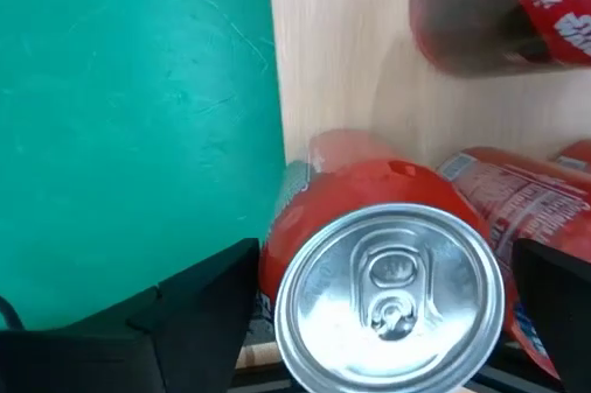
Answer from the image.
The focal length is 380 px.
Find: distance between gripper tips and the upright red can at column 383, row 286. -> 26 millimetres
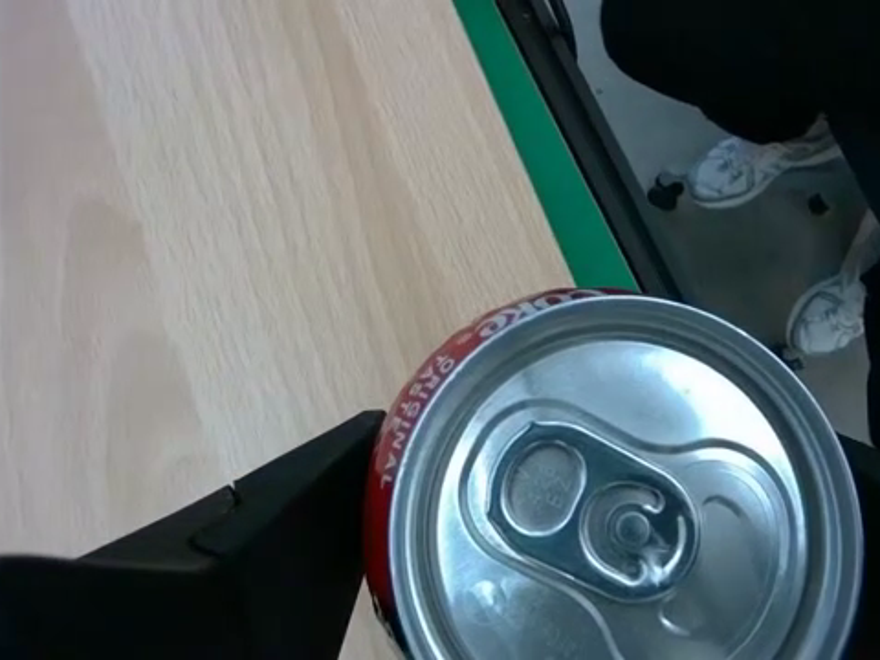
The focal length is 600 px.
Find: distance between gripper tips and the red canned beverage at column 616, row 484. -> 30 millimetres
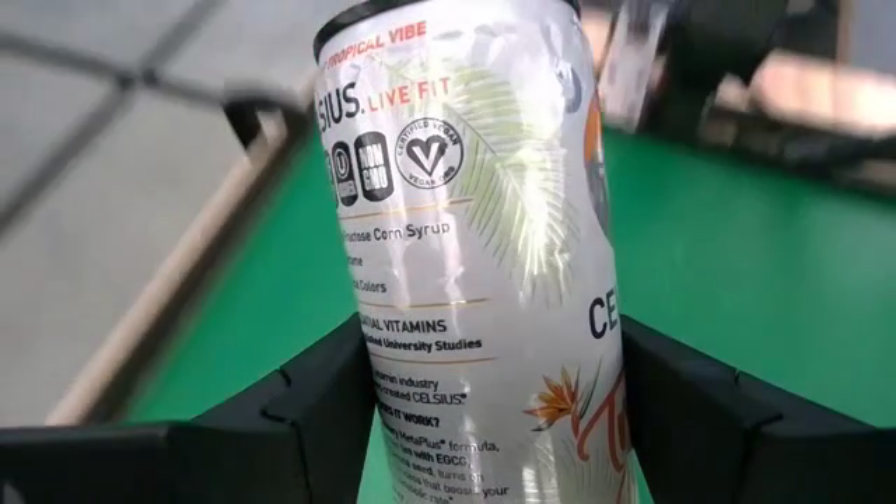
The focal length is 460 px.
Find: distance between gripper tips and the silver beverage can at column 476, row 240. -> 40 millimetres
